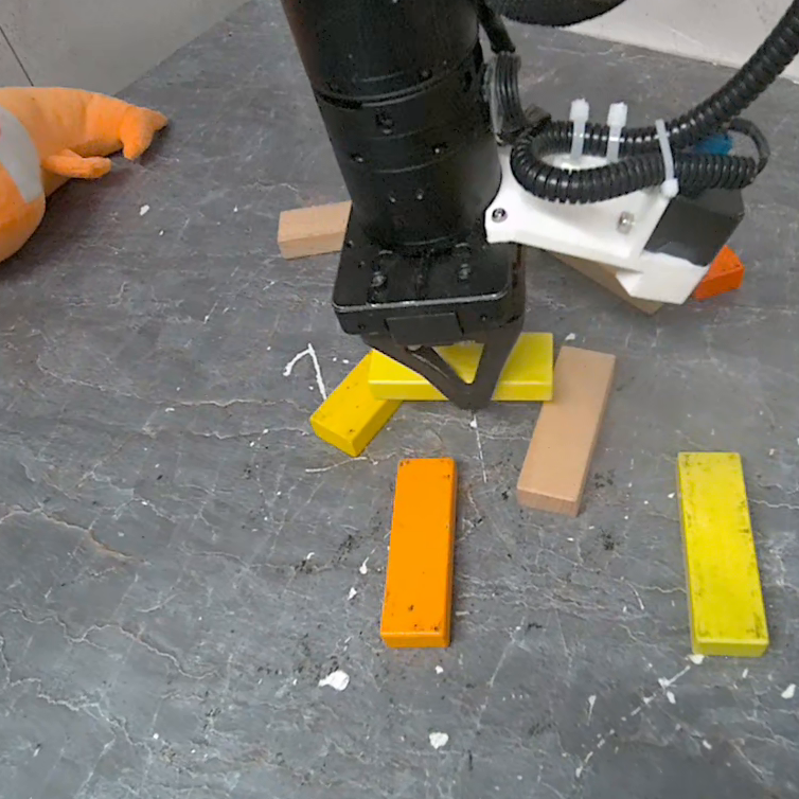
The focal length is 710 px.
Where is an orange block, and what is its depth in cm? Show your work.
Position in the image: (424, 502)
Edge pixels: (415, 647), (423, 459)
Size in the image = sqrt((423 - 415)**2 + (647 - 459)**2) = 188 px
True size ~ 8.7 cm
Depth = focal length * true size / size in the image = 710 * 8.7 / 188 = 32.9 cm
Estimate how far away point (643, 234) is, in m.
0.26
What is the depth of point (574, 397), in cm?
36.6
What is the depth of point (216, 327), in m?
0.44
